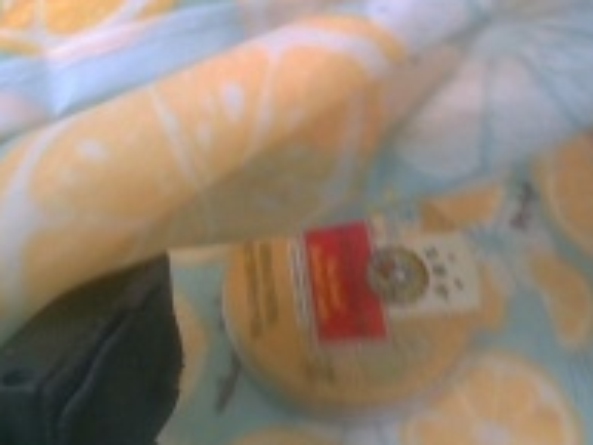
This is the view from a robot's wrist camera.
The distance between the camera and the red label located at (356, 322) comes out to 19 cm.
The point at (467, 313) sits 20 cm from the camera.
The range from the camera to the point at (338, 338) is 19 cm.
The point at (233, 146) appears at a camera distance of 8 cm.
From the lens, the point at (443, 7) is about 9 cm away.
The vector from the red label located at (356, 322) to the point at (35, 248) has a length of 12 cm.
Depth-wise, of the point at (35, 248) and the point at (508, 412), the nearer is the point at (35, 248).
The point at (508, 412) and the point at (233, 146) sit about 13 cm from each other.
